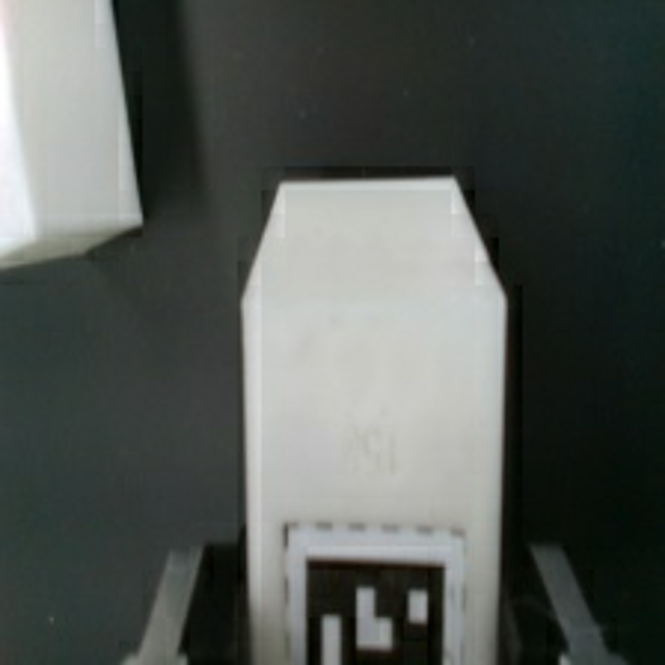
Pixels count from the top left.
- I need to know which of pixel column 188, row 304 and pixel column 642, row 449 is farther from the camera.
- pixel column 188, row 304
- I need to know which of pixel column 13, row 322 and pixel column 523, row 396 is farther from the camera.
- pixel column 13, row 322
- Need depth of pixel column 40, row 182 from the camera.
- 0.086 m
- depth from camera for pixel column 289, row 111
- 0.100 m
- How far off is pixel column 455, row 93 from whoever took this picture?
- 0.090 m
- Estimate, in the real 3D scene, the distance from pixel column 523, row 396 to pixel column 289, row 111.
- 0.058 m
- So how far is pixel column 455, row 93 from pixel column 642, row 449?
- 0.051 m
